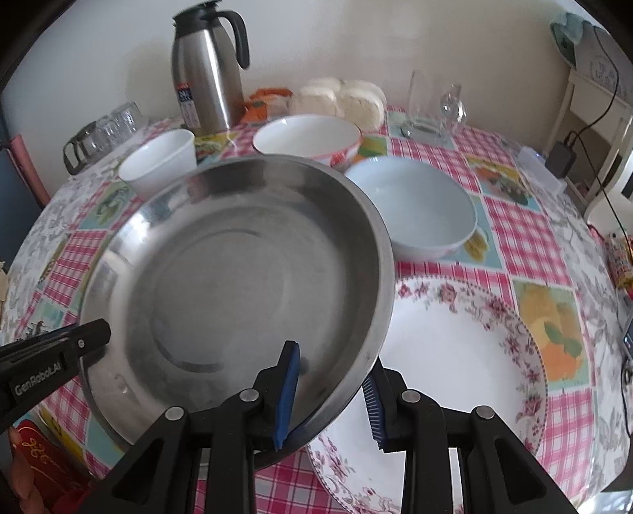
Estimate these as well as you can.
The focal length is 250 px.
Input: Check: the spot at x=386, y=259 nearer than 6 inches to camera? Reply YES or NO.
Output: YES
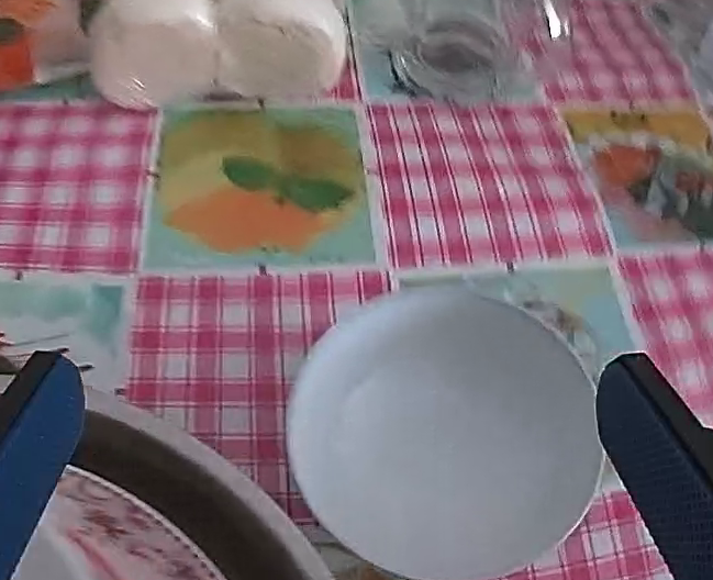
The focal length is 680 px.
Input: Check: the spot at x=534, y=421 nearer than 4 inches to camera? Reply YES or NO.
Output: NO
